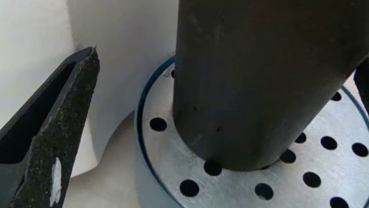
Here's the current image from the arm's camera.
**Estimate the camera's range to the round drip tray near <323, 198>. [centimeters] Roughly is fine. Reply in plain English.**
The round drip tray near <323, 198> appears at a camera distance of 17 cm.

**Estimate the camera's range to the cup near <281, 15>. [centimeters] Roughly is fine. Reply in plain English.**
The cup near <281, 15> appears at a camera distance of 9 cm.

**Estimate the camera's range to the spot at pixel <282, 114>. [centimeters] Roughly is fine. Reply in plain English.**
The spot at pixel <282, 114> appears at a camera distance of 13 cm.

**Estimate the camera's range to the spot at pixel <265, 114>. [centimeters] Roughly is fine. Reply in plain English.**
The spot at pixel <265, 114> appears at a camera distance of 13 cm.

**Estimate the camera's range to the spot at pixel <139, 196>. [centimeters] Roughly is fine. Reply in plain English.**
The spot at pixel <139, 196> appears at a camera distance of 20 cm.

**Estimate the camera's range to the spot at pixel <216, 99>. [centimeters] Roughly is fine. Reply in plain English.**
The spot at pixel <216, 99> appears at a camera distance of 14 cm.

